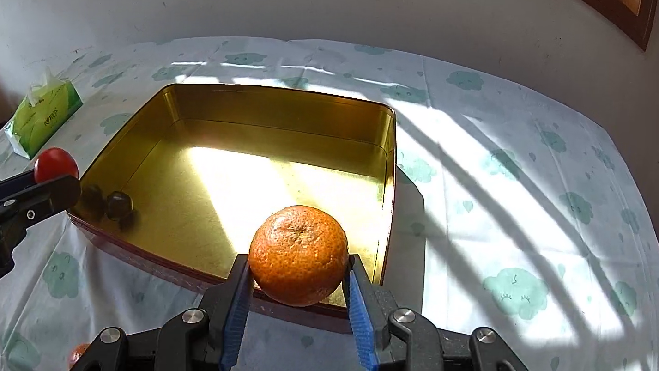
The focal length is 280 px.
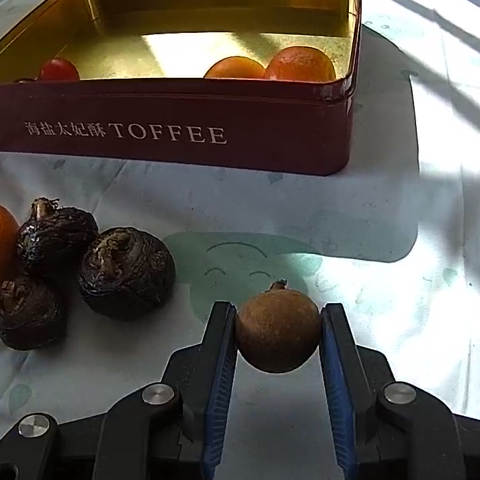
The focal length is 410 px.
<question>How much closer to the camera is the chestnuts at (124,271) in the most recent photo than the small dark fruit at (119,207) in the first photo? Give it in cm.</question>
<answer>6.7 centimetres</answer>
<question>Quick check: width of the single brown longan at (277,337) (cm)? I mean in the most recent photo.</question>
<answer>2.4 centimetres</answer>
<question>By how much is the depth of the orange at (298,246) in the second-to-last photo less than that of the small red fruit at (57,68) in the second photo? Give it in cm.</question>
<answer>12.5 centimetres</answer>
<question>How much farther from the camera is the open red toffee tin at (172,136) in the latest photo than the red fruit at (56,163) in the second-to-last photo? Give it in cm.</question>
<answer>7.3 centimetres</answer>
